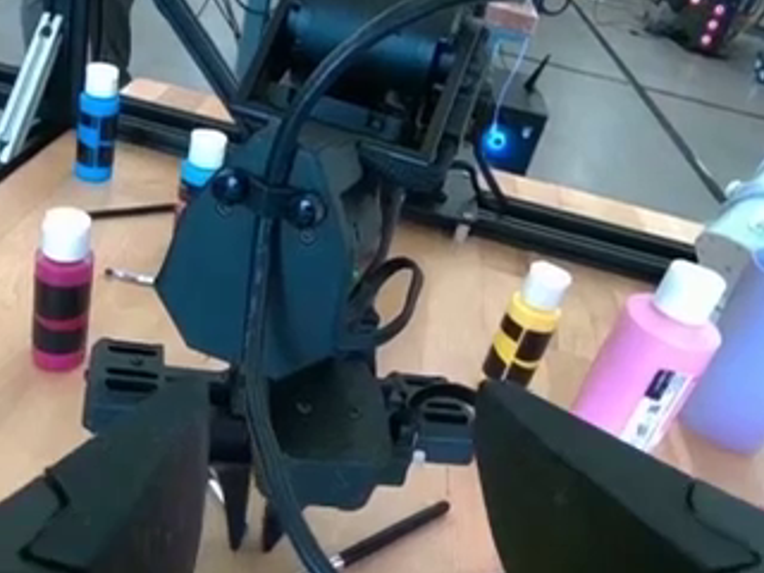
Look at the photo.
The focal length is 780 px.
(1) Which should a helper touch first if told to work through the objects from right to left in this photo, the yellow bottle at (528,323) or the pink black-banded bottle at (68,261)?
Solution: the yellow bottle
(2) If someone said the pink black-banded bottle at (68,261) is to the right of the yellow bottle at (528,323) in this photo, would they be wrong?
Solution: yes
